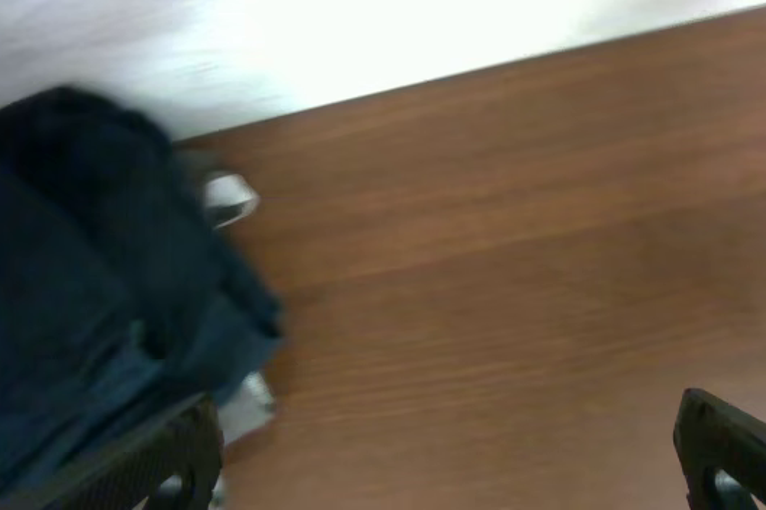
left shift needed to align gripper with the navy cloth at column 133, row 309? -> yes
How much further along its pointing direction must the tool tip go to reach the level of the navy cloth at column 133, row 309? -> approximately 190 millimeters
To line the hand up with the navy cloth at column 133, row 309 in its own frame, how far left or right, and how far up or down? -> left 211 millimeters and down 100 millimeters
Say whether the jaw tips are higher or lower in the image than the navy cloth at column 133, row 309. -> lower
